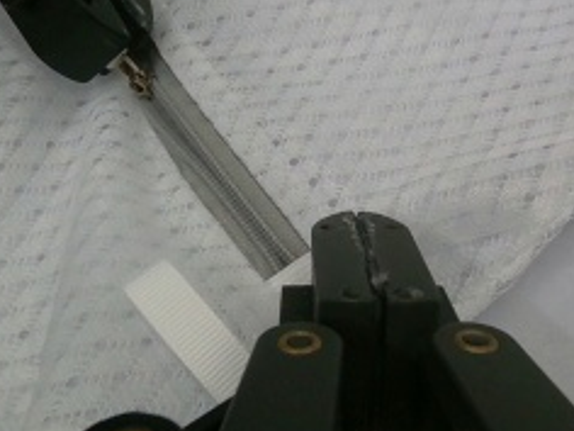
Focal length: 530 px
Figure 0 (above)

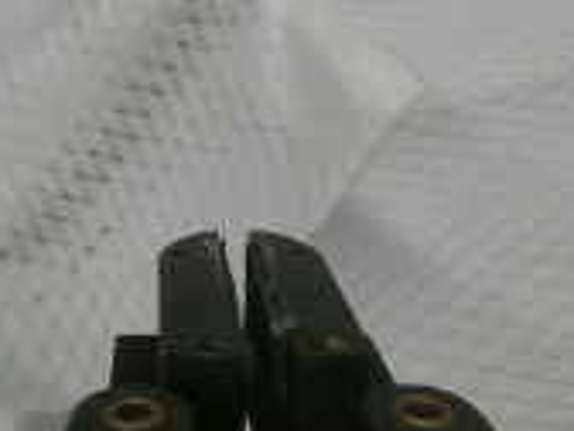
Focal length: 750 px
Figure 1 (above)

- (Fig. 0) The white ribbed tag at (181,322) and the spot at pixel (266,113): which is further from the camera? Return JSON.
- {"result": "spot at pixel (266,113)"}
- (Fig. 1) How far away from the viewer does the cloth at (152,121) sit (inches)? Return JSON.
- {"result_in": 8.5}
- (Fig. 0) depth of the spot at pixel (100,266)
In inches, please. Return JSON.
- {"result_in": 4.4}
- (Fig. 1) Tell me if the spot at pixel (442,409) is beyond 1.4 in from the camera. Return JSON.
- {"result": true}
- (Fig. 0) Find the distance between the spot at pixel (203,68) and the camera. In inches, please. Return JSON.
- {"result_in": 5.9}
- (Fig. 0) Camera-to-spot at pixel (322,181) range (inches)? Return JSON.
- {"result_in": 4.9}
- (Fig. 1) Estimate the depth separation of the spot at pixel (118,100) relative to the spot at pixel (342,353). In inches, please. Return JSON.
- {"result_in": 5.6}
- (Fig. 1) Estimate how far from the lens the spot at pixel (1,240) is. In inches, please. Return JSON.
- {"result_in": 7.8}
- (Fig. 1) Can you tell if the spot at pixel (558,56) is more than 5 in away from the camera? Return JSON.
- {"result": true}
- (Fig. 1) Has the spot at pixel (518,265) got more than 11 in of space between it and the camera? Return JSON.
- {"result": false}
